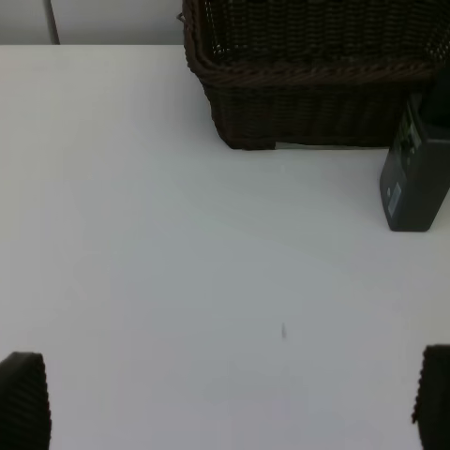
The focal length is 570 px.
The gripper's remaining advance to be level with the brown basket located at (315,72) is 0.366 meters.
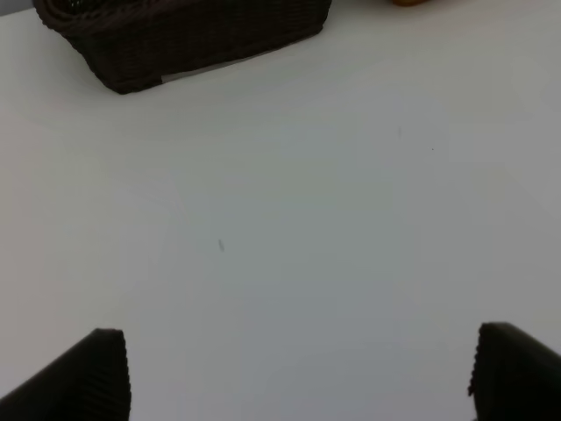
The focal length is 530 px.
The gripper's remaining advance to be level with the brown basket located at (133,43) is 0.381 meters.
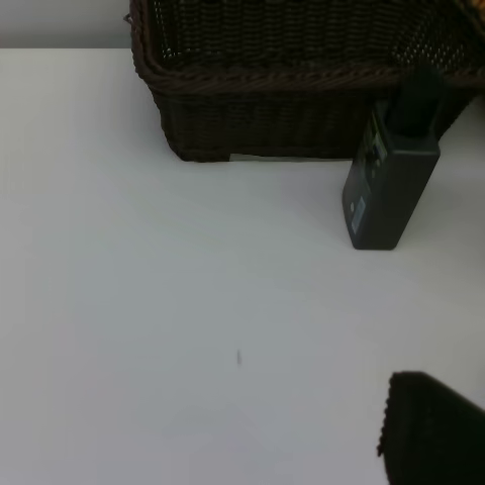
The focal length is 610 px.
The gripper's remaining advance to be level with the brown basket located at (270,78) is 0.366 meters.
